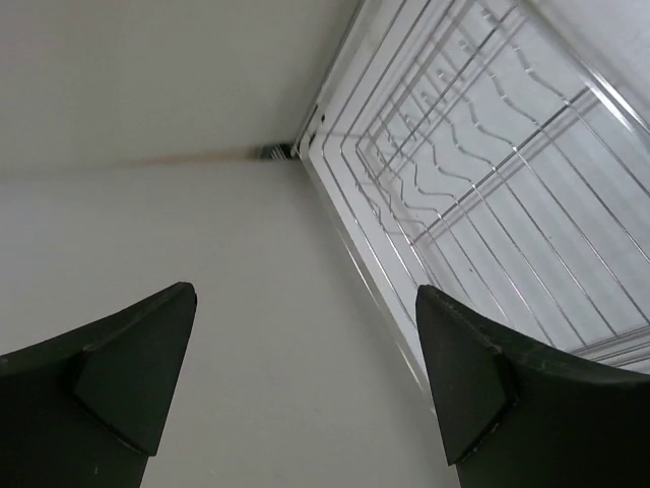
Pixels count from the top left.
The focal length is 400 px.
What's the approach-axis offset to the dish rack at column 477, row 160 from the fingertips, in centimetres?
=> about 28.6 centimetres
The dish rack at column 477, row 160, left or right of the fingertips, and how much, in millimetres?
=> right: 187 millimetres
